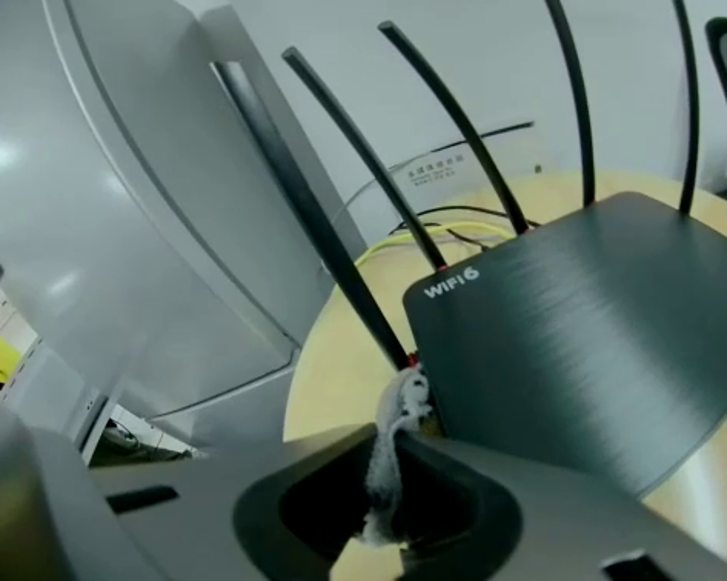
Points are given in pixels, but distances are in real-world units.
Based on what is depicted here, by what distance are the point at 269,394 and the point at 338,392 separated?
202 millimetres

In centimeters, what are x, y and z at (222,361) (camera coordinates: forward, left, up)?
(29.3, 19.9, -9.7)

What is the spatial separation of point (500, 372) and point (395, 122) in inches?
17.40

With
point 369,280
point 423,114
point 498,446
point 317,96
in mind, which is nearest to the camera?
point 498,446

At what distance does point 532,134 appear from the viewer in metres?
0.313

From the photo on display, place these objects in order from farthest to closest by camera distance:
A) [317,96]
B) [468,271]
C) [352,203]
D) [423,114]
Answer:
[352,203], [423,114], [468,271], [317,96]

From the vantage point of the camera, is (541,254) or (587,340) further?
(541,254)

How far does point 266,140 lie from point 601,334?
0.583ft

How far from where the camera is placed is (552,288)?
112mm

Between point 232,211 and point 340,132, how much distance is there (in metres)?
0.243

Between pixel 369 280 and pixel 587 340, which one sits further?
pixel 369 280

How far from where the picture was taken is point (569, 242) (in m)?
0.129

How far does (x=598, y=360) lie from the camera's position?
0.072 meters

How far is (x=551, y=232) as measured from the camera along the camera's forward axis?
14.5 cm

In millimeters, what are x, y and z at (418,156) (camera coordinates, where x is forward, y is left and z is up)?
(400, -100, 256)

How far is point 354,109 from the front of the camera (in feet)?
1.201

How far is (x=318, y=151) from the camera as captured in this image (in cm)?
42.0

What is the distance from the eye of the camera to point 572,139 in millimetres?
313

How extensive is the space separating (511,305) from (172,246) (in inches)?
11.62

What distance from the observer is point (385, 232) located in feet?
1.677

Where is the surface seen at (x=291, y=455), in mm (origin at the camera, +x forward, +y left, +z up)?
(65, 25, -54)

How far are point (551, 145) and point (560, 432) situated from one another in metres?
0.526

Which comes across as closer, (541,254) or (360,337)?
(541,254)
